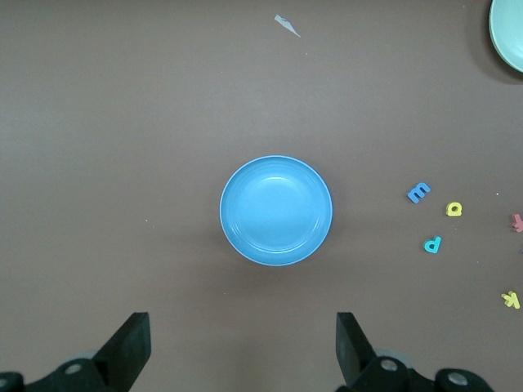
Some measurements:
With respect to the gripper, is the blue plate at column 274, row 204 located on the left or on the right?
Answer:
right
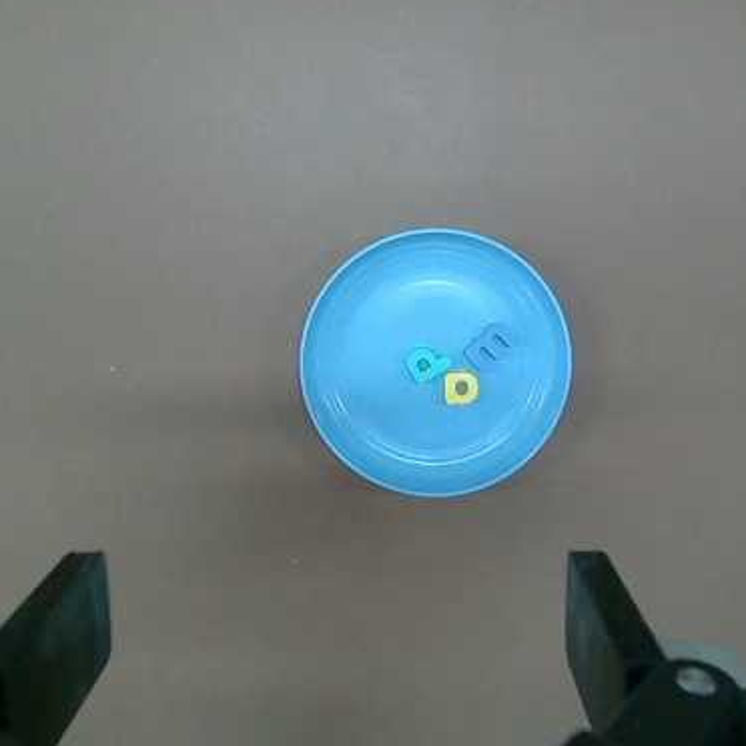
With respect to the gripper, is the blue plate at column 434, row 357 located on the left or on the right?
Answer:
right
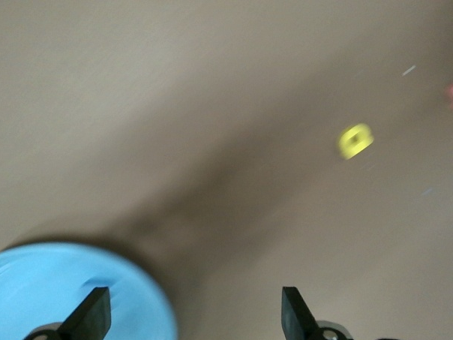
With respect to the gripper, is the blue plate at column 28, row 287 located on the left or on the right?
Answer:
left
